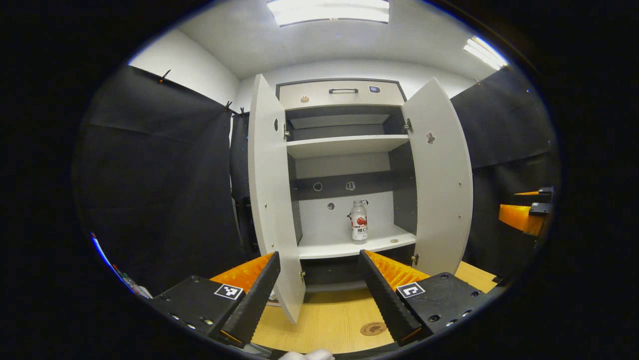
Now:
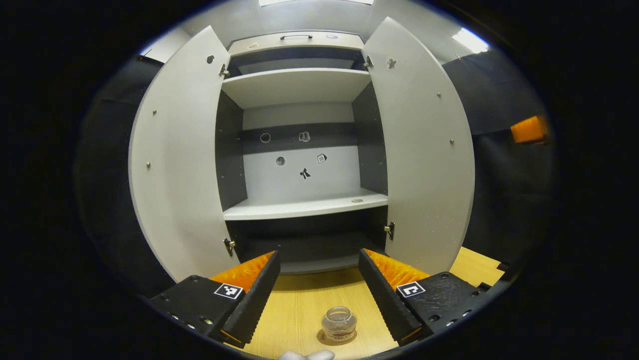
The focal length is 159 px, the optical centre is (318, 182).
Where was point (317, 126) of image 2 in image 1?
[360, 175]
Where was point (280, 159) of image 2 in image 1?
[331, 204]
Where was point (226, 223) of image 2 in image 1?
[300, 260]
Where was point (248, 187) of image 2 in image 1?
[303, 229]
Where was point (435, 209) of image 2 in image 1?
[444, 250]
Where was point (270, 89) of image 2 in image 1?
[324, 149]
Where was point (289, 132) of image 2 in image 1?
[338, 182]
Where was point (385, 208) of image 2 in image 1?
[413, 245]
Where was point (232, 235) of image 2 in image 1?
[302, 268]
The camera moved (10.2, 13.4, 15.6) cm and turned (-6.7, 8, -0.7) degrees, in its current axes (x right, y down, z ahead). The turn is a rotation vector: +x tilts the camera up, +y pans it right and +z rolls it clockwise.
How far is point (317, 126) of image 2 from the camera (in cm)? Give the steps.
Same point in image 1: (360, 175)
Lens distortion: too large to triangulate
Depth ~ 60.5 cm
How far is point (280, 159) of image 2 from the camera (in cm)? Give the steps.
Same point in image 1: (331, 204)
Lens distortion: small
Corrected for the turn = (331, 204) rotated by (6.7, -8, 0.7) degrees = (309, 185)
Disparity in x = 309 - 280 = 29 px
Pixels from centre = 309 - 318 = -9 px
Depth = (focal length * move right - pixels from centre * move ahead) / disparity = (159 * 10.2 - (-9) * 15.6) / 29 = (1621.8 - (-140.4)) / 29 = 1762.2 / 29 = 60.8 cm
